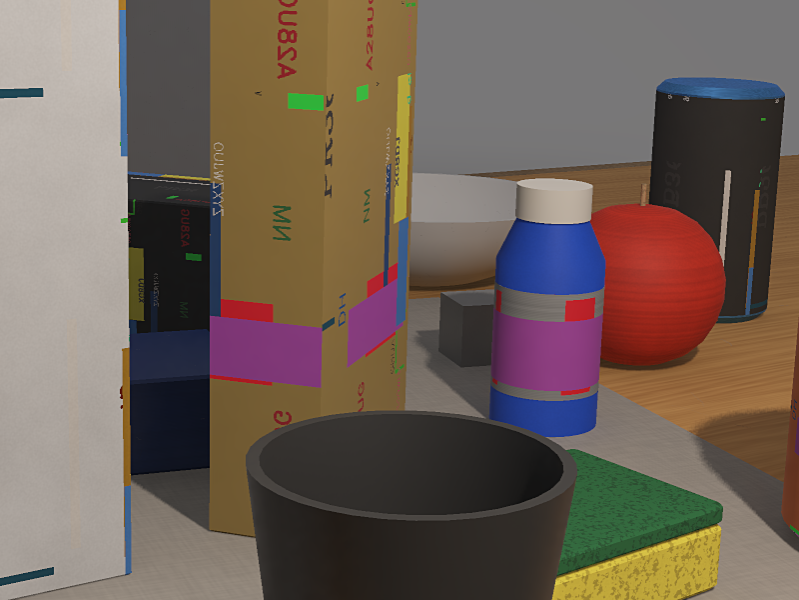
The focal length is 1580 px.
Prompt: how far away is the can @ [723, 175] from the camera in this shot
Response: About 80.4 centimetres.

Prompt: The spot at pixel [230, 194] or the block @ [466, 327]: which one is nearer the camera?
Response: The spot at pixel [230, 194].

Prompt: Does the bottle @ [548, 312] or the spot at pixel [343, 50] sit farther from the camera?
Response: The bottle @ [548, 312].

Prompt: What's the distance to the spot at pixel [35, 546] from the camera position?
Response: About 46.4 centimetres.

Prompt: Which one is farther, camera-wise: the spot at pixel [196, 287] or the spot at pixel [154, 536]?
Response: The spot at pixel [196, 287].

